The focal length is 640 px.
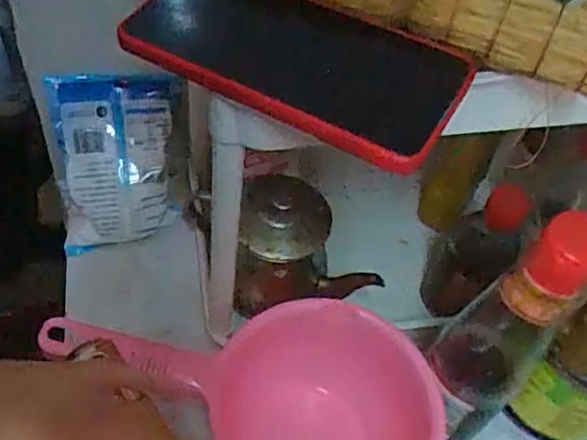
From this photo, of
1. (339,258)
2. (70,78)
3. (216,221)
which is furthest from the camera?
(339,258)

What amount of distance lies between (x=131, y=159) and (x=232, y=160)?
0.252 metres

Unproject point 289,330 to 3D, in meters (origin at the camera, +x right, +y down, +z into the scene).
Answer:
(-0.003, 0.081, 0.473)

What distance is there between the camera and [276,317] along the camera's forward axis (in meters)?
0.473

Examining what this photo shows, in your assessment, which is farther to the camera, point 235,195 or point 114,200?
point 114,200

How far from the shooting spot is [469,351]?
458 mm

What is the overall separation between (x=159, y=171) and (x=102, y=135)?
6.1 cm

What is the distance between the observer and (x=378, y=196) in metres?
0.663

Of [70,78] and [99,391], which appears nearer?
[99,391]

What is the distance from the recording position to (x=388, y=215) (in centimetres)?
65.4

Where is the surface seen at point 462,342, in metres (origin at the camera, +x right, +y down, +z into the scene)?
(0.119, 0.086, 0.461)

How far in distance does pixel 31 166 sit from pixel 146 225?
0.138 metres

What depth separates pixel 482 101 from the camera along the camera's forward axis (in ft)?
1.118

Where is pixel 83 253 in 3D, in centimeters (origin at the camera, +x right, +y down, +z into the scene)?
(-19.9, 3.2, 59.1)

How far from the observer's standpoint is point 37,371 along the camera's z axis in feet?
0.890

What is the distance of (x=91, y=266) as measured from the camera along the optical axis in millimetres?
596

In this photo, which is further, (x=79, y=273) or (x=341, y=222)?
(x=341, y=222)

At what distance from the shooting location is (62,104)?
551mm

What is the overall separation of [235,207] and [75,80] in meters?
0.251

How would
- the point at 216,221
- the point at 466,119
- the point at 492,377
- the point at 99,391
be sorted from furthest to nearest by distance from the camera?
the point at 492,377 > the point at 216,221 > the point at 466,119 > the point at 99,391

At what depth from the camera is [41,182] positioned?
0.631m

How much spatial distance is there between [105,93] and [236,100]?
29.8 centimetres

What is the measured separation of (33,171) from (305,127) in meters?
0.432
